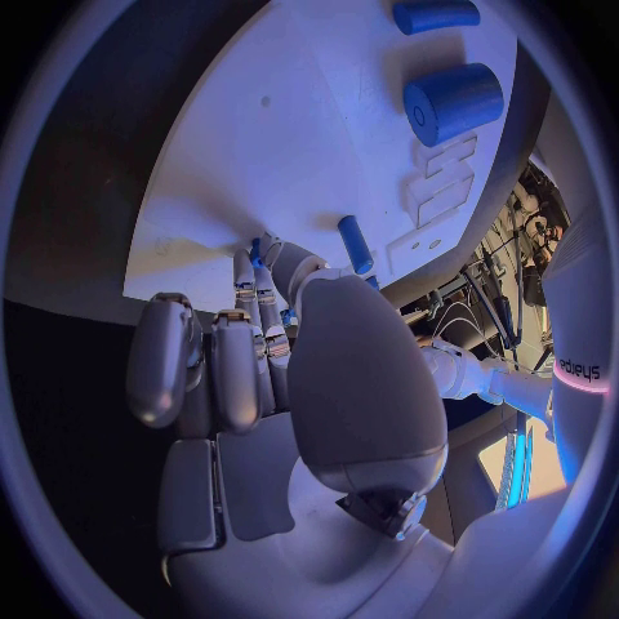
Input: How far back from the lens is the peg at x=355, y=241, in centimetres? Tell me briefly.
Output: From the lens, the peg at x=355, y=241 is about 12.6 centimetres away.
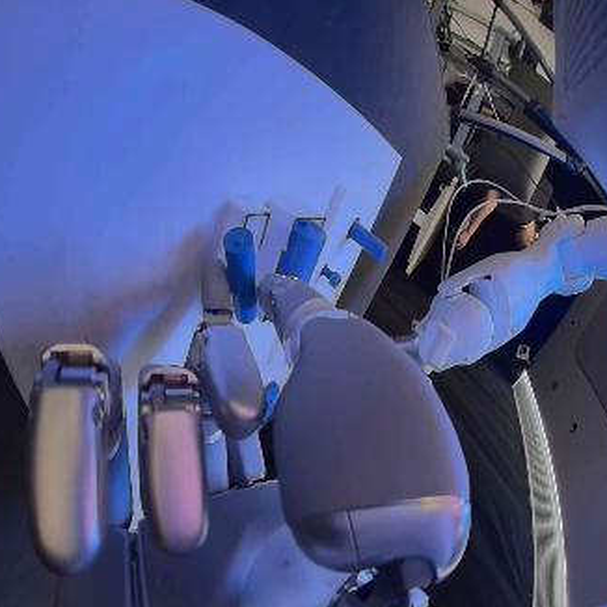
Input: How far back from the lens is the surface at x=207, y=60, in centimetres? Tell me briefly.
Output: From the lens, the surface at x=207, y=60 is about 7.8 centimetres away.
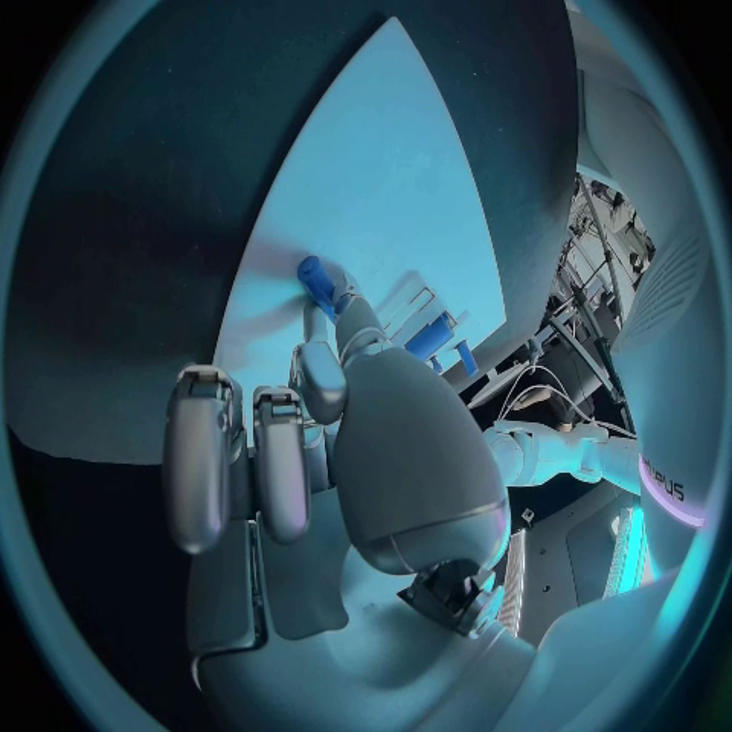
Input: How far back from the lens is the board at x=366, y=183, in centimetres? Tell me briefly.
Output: From the lens, the board at x=366, y=183 is about 8.9 centimetres away.
